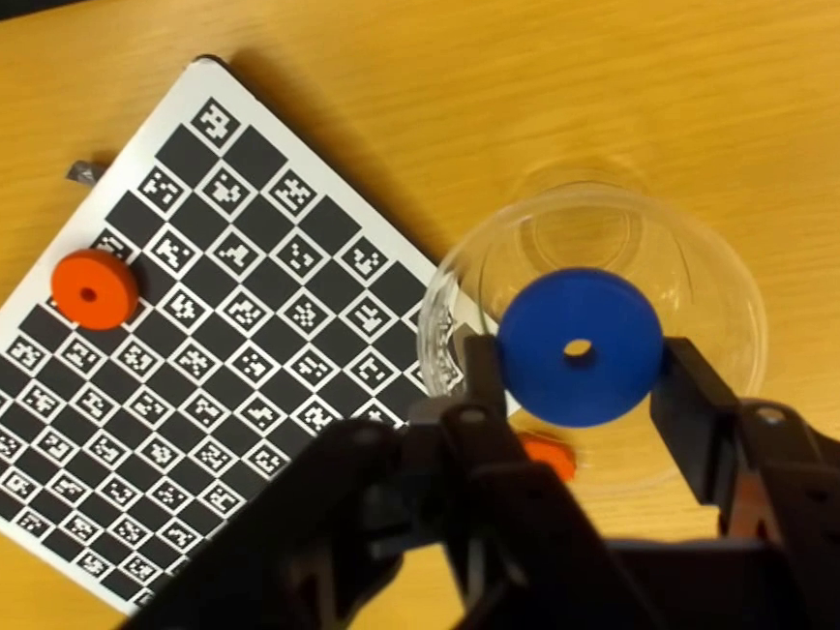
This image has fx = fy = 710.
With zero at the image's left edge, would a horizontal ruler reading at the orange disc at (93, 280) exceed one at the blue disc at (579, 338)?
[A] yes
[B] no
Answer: [B]
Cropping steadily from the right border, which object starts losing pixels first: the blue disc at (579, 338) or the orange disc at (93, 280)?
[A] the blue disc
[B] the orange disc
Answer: [A]
